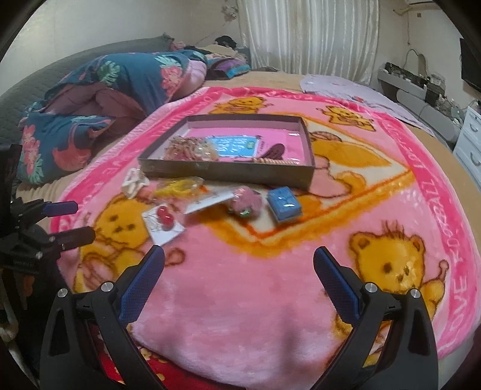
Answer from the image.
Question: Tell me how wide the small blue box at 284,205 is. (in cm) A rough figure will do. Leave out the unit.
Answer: 3

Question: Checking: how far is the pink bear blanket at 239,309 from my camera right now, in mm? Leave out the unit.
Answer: 152

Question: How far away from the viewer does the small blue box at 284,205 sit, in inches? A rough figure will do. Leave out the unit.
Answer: 8

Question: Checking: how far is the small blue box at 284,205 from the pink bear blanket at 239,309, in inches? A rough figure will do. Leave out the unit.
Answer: 5

